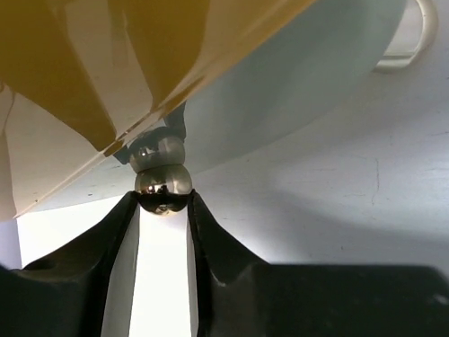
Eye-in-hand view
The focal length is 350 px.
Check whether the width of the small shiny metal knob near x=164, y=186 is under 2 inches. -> yes
